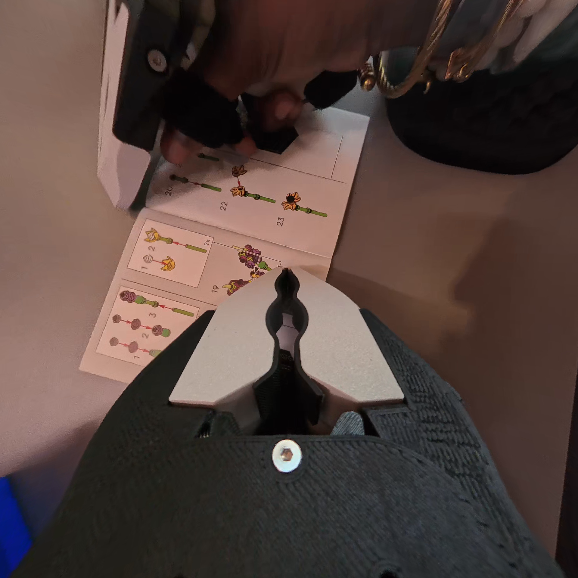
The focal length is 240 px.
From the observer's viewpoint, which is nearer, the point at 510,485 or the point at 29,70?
the point at 510,485

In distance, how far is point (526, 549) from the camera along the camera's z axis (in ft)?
0.13

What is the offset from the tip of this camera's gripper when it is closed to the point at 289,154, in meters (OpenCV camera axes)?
(0.001, -0.078, 0.014)

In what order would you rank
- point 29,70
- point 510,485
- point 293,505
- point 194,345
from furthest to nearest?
point 29,70 → point 510,485 → point 194,345 → point 293,505

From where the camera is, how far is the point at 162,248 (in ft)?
0.49

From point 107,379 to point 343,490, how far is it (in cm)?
14.7

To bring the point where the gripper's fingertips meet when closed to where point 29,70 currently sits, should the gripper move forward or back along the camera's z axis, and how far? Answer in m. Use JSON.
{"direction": "forward", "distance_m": 0.020}

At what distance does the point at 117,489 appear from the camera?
0.147 ft

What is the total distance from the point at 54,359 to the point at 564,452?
11.49 inches

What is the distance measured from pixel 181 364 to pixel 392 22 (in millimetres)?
155

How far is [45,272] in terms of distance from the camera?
145 millimetres

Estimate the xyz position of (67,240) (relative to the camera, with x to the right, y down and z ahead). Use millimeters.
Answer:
(-135, -30, 148)

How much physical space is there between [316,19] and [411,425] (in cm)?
14.3

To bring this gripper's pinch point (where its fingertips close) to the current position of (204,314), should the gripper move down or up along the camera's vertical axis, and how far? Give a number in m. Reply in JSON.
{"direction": "down", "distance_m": 0.019}

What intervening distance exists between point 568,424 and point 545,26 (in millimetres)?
193

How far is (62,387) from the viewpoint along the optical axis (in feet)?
0.45

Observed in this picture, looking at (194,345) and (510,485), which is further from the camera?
(510,485)

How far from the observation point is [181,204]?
6.00 inches

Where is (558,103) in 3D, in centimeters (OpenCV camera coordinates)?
(16.2, -11.1, 14.5)

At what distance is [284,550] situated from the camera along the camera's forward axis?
3.8cm

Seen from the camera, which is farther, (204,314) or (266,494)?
(204,314)

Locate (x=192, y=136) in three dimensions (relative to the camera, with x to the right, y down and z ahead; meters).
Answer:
(-0.045, -0.072, 0.114)

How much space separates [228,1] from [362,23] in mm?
53

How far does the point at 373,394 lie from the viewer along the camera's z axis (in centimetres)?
6.5

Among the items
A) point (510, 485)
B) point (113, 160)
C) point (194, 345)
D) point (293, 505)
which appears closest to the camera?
point (293, 505)

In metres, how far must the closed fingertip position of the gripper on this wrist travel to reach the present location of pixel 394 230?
0.07

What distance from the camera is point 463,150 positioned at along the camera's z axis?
14.8 cm
